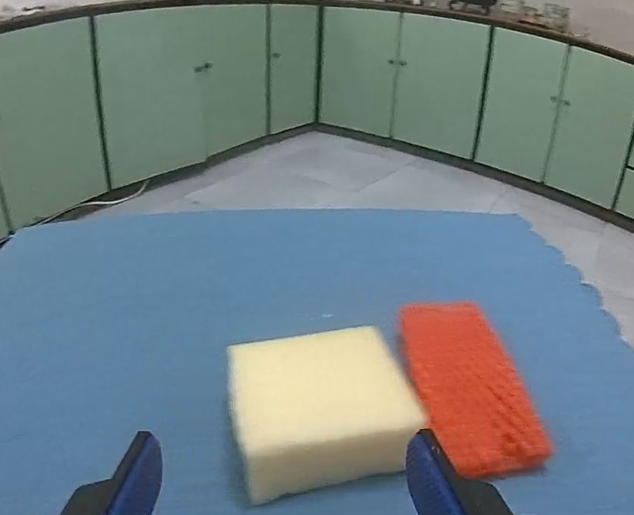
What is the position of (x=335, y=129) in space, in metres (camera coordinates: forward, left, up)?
(2.495, -0.105, 0.692)

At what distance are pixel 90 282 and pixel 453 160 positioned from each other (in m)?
2.06

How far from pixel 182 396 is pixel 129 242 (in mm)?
206

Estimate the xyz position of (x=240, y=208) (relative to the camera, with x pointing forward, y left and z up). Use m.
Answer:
(1.653, 0.266, 0.176)

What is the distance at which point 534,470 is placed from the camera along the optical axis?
223 millimetres

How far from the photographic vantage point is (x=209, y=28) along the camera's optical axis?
5.552 feet

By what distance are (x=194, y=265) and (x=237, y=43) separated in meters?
1.74

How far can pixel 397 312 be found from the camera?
0.34 metres

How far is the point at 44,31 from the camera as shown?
45.85 inches

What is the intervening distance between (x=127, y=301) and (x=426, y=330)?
218 mm

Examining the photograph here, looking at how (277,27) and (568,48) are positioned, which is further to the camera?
(277,27)

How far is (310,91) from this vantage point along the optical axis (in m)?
2.39

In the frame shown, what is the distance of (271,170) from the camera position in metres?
1.99

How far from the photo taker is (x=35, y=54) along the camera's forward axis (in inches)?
46.06

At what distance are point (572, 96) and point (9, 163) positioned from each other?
210.9 cm

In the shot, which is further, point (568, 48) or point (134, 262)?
point (568, 48)

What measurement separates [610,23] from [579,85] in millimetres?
599

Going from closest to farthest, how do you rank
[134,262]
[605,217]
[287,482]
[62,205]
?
1. [287,482]
2. [134,262]
3. [62,205]
4. [605,217]

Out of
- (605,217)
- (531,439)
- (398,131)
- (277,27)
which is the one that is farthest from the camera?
(398,131)

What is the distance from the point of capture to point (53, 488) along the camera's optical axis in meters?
0.19

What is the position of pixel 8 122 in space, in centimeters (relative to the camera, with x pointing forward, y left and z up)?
(117.9, 92.1, 44.2)

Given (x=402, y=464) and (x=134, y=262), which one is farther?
(x=134, y=262)

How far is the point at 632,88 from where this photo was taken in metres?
1.53
